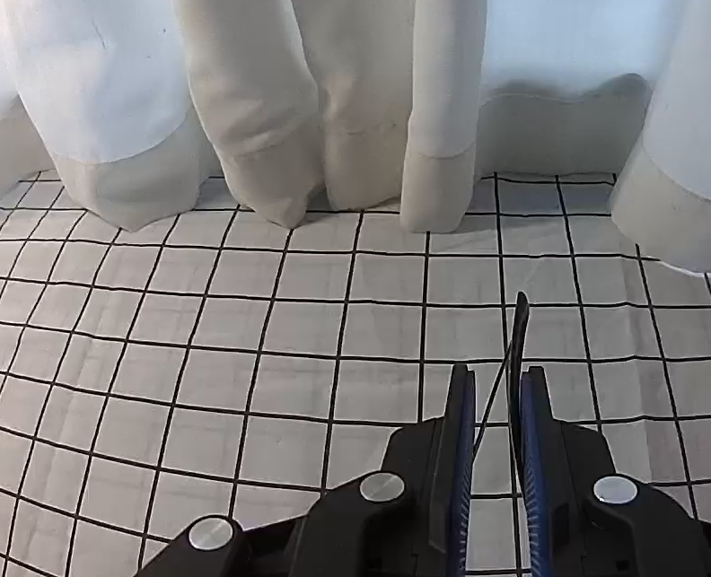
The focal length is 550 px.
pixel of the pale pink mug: can't see any pale pink mug
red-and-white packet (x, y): not in view
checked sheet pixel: 139,362
